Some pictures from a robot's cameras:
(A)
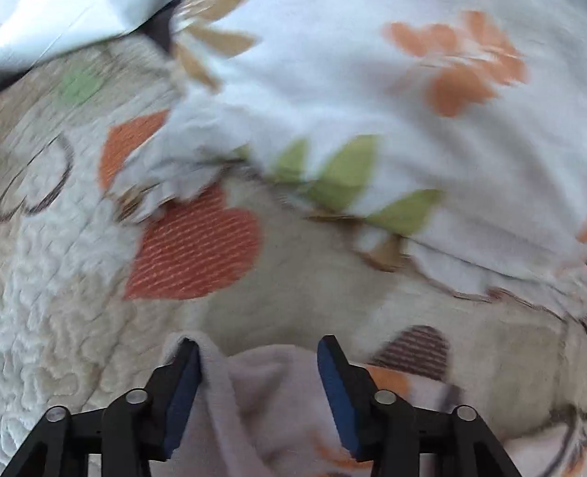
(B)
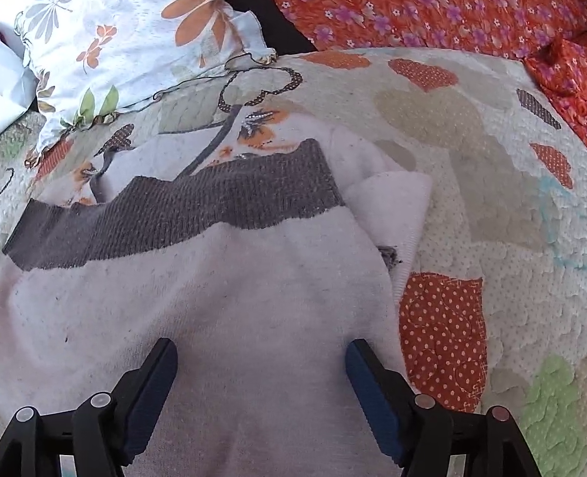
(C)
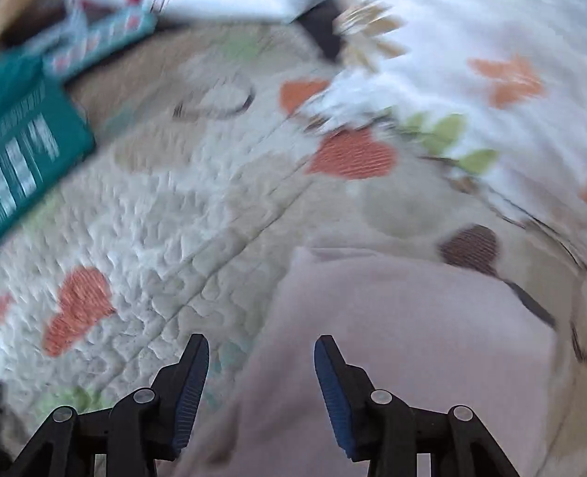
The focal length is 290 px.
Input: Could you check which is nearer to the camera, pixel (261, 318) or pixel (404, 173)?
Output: pixel (261, 318)
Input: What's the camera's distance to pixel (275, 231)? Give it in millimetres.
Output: approximately 240 millimetres
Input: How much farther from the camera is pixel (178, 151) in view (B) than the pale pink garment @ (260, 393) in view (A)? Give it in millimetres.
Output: 122 millimetres
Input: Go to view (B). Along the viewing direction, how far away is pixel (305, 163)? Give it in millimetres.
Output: approximately 181 millimetres
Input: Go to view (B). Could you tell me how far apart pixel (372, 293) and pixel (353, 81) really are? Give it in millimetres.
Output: approximately 253 millimetres
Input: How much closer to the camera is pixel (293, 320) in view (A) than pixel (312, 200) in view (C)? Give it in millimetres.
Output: 106 millimetres
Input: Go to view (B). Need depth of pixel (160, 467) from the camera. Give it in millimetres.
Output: approximately 80 millimetres
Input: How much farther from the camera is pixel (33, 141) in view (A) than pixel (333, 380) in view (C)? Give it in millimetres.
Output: 134 millimetres
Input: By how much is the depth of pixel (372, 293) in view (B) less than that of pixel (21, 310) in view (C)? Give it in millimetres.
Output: 63 millimetres
